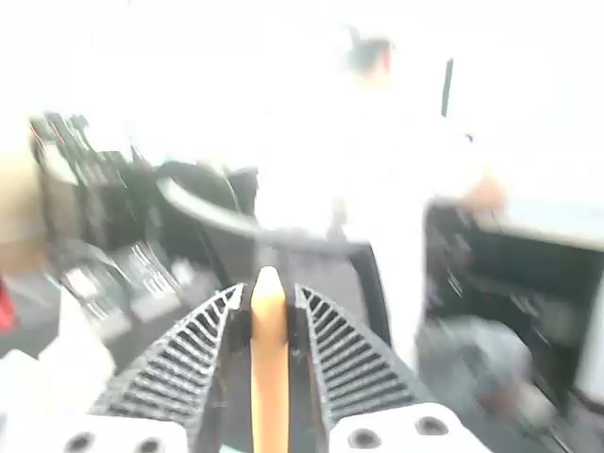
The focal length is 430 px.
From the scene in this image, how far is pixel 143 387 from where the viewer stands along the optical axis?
86mm

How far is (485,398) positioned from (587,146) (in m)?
0.786

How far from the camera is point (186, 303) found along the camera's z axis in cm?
74.0

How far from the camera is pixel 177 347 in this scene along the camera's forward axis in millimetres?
97

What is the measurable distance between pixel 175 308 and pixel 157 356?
0.664 meters

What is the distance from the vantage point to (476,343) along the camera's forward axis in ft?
3.124

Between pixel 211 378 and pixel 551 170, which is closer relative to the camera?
pixel 211 378

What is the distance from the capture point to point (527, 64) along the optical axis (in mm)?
1278

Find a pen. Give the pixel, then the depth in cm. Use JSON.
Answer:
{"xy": [269, 359], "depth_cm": 12.7}

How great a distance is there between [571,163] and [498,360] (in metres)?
0.658

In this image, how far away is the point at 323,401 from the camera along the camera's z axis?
85mm

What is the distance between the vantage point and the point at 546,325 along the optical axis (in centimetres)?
164.2

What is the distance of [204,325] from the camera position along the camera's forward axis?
0.106 meters

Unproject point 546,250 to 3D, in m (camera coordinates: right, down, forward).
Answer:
(0.838, 0.098, 1.444)

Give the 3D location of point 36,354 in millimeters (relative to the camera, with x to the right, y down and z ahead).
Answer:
(-360, 184, 593)

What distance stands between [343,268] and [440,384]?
1.200ft

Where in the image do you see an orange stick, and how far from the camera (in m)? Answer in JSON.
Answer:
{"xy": [269, 330], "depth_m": 0.124}

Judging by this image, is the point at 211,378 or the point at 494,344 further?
the point at 494,344
